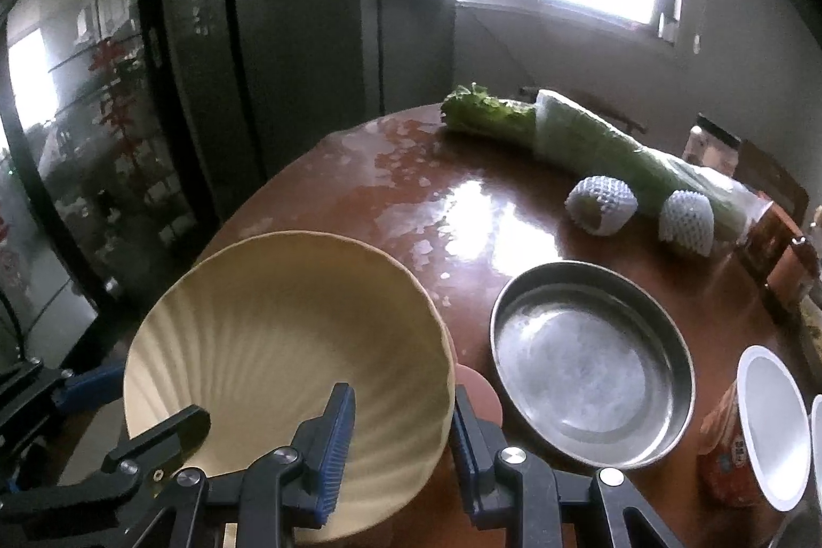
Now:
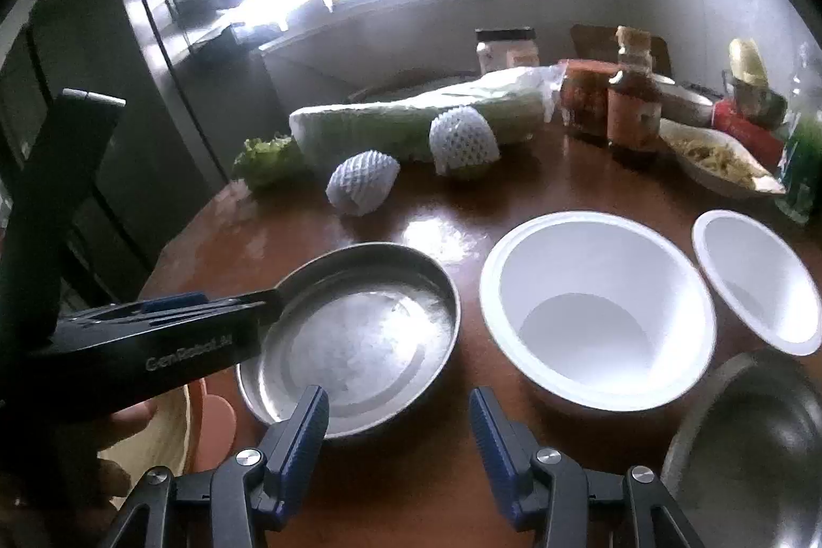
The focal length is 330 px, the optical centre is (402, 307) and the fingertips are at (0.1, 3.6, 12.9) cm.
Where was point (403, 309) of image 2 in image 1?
[633, 356]
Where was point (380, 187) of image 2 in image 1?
[620, 220]
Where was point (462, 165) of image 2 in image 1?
[687, 245]
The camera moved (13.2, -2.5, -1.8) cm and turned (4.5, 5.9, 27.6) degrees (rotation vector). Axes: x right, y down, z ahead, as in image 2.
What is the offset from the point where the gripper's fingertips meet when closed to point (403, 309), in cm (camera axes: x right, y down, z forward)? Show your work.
Same point in image 1: (633, 356)
Lens distortion: too large to triangulate
Depth by eye ≈ 20.8 cm
Right of the camera = (x - centre x) × depth / focal length = (403 - 402) × 20.8 / 330 = 0.1 cm
Down from the camera = (y - centre y) × depth / focal length = (309 - 307) × 20.8 / 330 = 0.1 cm
Offset = (right, down, depth) - fingertips = (0.1, 0.1, 20.8) - (0.1, 3.6, 12.9) = (0.0, -3.5, 7.9) cm
Between the fingers? no
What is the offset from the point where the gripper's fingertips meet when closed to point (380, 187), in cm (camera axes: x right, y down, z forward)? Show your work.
Same point in image 1: (620, 220)
Lens distortion: too large to triangulate
Depth by eye ≈ 27.3 cm
Right of the camera ≈ -2.0 cm
Down from the camera ≈ -10.4 cm
Offset = (right, down, depth) - fingertips = (-2.0, -10.4, 27.3) - (0.1, 3.6, 12.9) = (-2.1, -14.0, 14.4) cm
Between the fingers? no
